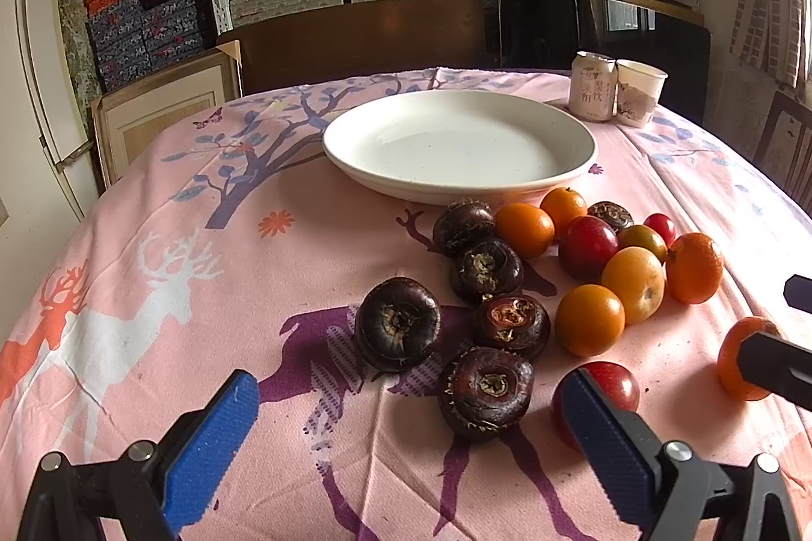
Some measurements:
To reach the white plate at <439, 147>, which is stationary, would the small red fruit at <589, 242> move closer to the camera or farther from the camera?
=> Farther
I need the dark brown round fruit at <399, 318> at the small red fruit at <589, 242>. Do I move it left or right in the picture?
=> Right
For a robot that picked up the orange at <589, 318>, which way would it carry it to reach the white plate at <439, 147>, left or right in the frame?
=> Left
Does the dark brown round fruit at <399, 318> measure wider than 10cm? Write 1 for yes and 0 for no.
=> 0
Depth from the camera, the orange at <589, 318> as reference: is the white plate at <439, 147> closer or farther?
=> Farther
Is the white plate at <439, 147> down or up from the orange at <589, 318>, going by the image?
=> Up
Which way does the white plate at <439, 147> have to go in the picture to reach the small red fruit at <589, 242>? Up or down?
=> Down
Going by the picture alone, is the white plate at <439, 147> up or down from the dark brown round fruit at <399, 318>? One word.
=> Up
